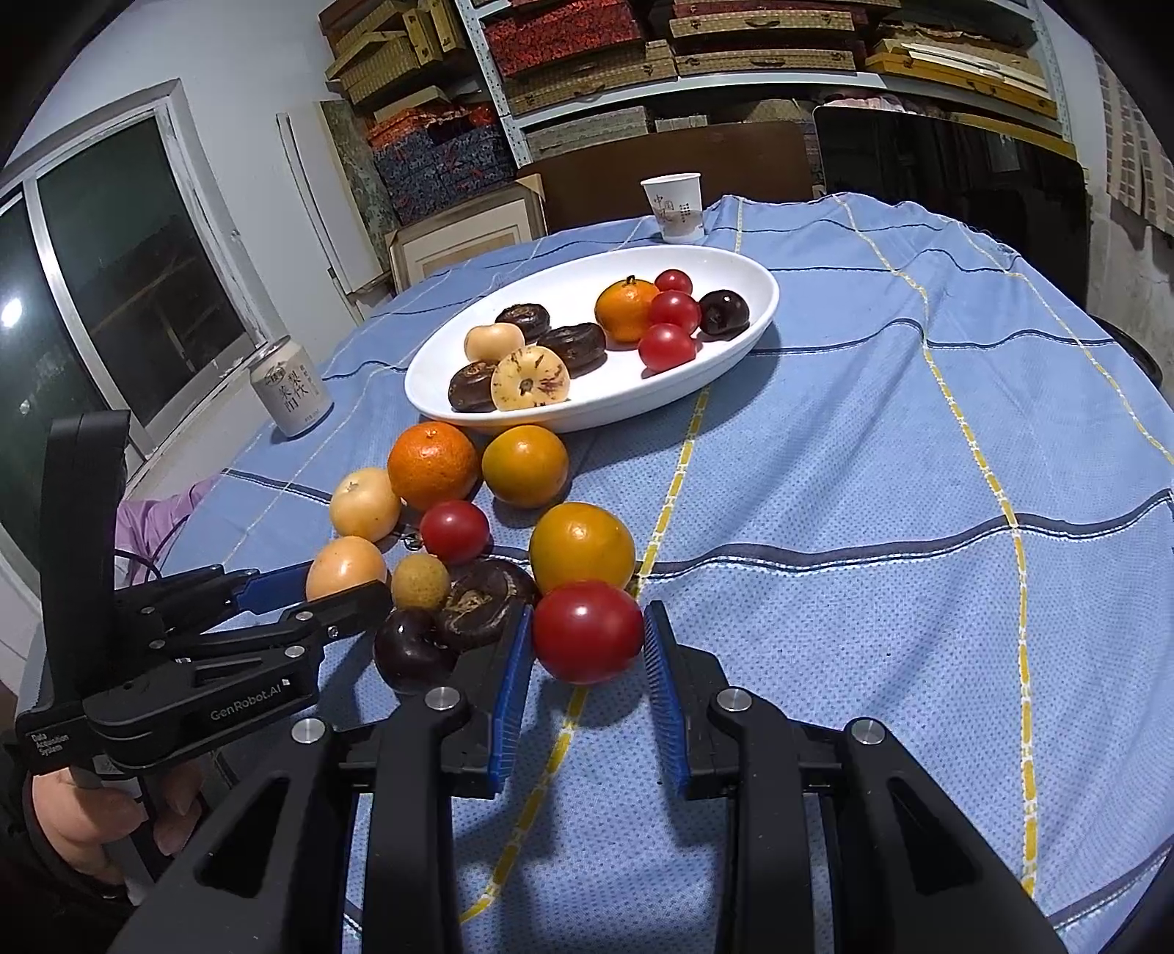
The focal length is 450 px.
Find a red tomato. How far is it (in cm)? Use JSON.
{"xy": [588, 627], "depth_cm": 11.0}
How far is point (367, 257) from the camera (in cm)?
138.7
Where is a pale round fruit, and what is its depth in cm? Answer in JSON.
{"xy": [365, 505], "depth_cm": 20.7}
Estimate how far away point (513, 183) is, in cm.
118.8
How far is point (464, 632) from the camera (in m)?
0.140
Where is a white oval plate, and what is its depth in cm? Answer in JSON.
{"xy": [613, 392], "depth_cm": 19.2}
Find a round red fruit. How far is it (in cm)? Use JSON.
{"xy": [666, 346], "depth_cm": 22.7}
